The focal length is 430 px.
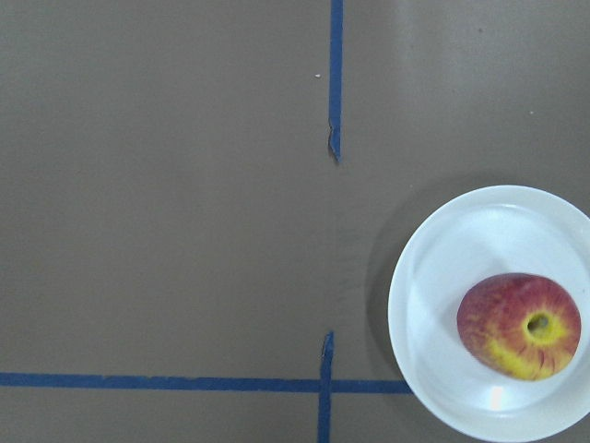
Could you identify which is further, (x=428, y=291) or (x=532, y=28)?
(x=532, y=28)

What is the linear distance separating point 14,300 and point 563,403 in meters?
0.418

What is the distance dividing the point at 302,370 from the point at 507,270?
0.177 meters

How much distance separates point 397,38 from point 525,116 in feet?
0.400

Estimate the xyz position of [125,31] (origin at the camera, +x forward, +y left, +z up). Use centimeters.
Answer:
(33.8, 13.4, 15.1)

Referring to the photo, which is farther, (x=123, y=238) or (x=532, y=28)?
(x=532, y=28)

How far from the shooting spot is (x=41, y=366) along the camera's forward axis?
1.047 feet

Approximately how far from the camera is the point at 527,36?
13.88 inches

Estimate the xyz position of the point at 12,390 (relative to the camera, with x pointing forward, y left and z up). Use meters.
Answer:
(0.317, 0.211, -0.125)

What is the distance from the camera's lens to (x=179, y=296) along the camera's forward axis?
0.326 m

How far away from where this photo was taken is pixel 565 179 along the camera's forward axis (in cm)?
34.6

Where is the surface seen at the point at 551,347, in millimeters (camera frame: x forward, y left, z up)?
(273, -164, -79)

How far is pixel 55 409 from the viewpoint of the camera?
31.7 cm

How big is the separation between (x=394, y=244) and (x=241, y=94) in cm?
16.8

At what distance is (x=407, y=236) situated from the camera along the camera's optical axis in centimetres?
33.6

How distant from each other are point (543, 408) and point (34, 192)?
41.7cm

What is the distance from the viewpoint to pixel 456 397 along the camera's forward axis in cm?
32.0

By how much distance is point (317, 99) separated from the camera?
1.117 ft

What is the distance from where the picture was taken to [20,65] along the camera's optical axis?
0.333 meters

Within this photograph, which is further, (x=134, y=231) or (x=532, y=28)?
(x=532, y=28)

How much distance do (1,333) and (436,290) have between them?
0.331m
